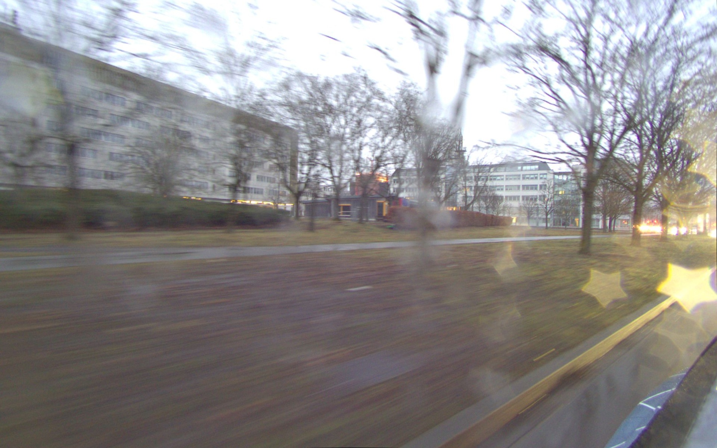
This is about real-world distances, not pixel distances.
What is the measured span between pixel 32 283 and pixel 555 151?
17.0 metres

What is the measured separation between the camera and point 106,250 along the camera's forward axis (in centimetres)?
1089

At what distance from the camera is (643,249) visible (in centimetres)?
1774

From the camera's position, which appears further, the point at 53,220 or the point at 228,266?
the point at 53,220

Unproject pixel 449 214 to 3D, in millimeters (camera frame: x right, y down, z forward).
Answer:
(10146, -521, 39286)

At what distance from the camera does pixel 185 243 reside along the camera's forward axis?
13.1 metres

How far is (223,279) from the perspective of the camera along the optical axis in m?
7.04

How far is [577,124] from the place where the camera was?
12962mm

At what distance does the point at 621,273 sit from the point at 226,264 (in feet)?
31.7

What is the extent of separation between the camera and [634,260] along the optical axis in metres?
12.6

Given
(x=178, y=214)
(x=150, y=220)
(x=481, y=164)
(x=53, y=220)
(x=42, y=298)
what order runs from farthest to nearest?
1. (x=481, y=164)
2. (x=178, y=214)
3. (x=150, y=220)
4. (x=53, y=220)
5. (x=42, y=298)

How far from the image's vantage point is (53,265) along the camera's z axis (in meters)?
7.88

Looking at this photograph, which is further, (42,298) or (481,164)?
(481,164)

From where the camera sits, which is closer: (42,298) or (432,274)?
(42,298)

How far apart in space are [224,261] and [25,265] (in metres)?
3.88

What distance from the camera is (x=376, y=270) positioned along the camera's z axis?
8663 millimetres

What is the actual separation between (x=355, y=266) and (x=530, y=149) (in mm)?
12199

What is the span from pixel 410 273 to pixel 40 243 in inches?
476

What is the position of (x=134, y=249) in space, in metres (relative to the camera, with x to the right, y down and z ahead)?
(-6.68, 0.88, 11.30)

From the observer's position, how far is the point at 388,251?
12639mm

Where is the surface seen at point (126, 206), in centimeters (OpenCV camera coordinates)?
(-1339, -77, 2184)

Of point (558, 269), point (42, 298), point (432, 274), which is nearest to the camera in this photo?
point (42, 298)

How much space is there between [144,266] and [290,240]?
799 cm
